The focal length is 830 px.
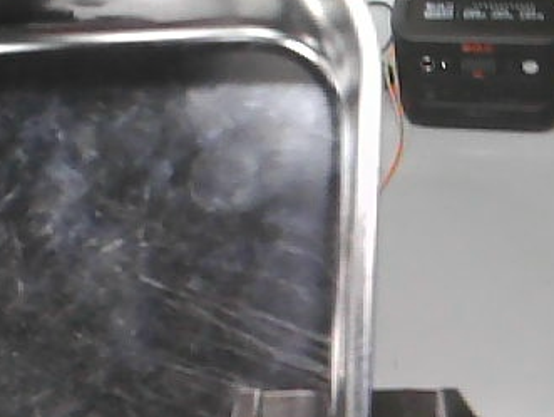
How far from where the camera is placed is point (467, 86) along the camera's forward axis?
4.786 ft

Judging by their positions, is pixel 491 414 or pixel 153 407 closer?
pixel 153 407

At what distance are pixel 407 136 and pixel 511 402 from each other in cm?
56.9

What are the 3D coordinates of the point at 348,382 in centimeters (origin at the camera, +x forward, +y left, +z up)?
(12.8, -1.1, -2.7)

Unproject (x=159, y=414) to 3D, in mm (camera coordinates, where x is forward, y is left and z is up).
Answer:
(211, 29, -52)

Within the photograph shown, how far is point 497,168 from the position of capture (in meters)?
1.489

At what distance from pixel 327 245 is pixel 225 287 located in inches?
1.12

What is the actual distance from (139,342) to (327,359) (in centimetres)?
5.3

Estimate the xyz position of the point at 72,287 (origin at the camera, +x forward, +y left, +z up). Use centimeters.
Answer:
(23.1, 5.5, -2.1)

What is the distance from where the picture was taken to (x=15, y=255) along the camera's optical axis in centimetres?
24.0

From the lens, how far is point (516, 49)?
136.2cm

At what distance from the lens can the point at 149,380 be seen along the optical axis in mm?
214

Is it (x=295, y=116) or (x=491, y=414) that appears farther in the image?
(x=491, y=414)

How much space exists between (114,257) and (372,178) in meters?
0.083

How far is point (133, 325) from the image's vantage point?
0.220 metres

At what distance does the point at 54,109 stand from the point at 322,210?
0.090 metres

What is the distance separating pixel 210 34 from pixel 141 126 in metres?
0.032

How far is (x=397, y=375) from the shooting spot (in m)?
1.307

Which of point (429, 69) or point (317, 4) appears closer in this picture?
point (317, 4)

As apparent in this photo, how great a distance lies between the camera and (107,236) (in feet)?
0.760

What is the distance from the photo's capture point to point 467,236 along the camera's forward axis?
1.421 metres
